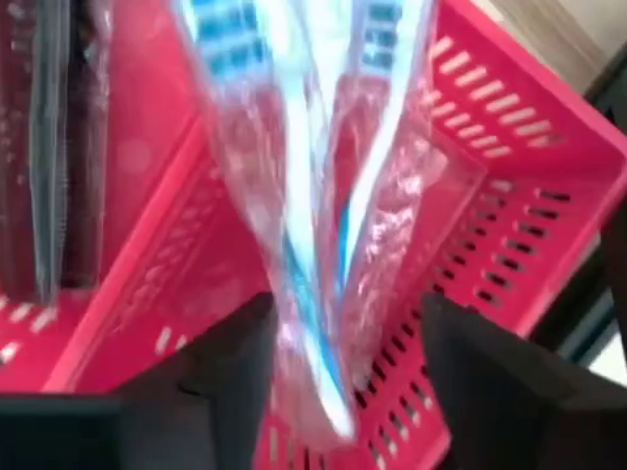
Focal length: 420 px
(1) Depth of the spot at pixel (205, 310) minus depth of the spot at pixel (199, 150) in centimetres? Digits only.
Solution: 6.3
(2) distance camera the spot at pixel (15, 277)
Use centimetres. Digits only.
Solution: 12.9
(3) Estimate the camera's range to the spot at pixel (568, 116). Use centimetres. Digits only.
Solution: 12.5
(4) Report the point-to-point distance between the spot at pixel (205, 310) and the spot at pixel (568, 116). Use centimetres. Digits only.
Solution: 14.0
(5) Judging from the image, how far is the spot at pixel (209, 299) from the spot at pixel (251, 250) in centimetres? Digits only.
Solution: 2.6
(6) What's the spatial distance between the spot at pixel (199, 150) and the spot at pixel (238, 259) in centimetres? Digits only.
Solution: 6.8
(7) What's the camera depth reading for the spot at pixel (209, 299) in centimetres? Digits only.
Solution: 16.6
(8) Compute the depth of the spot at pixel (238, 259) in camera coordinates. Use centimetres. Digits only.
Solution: 16.4
